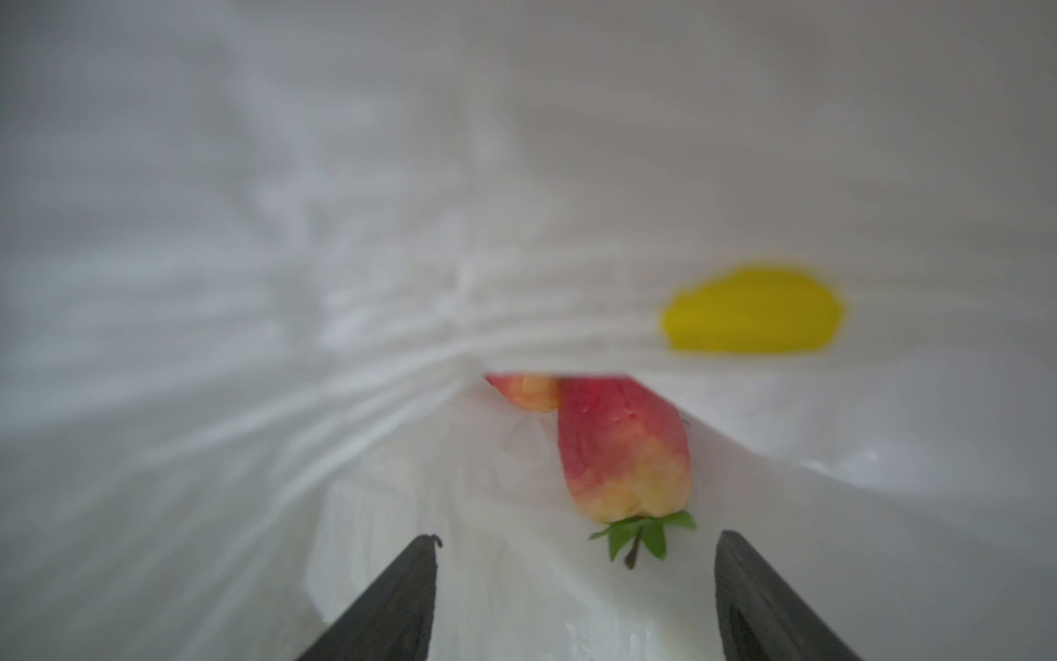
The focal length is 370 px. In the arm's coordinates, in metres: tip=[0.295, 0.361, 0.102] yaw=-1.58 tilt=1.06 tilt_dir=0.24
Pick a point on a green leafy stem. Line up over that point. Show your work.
Green leafy stem: pixel (633, 533)
Spot straight below the gripper: (627, 562)
Error right in the picture ~ 0.004 m
Error up in the picture ~ 0.010 m
Picture right, in the arm's axes = (cos(yaw), sin(yaw)) = (cos(-1.58), sin(-1.58)) = (-0.009, -1.000)
Picture up, in the arm's axes = (-sin(yaw), cos(yaw)) = (1.000, -0.009)
Move = error right * picture right + error up * picture up = 0.004 * (-0.009, -1.000) + 0.010 * (1.000, -0.009) = (0.010, -0.004) m
Target = tip + move = (0.295, 0.361) + (0.010, -0.004) = (0.305, 0.357) m
Length of the move = sqrt(0.010**2 + (-0.004)**2) = 0.011 m
Already lined up (within 0.02 m)? 0.011 < 0.02, so yes
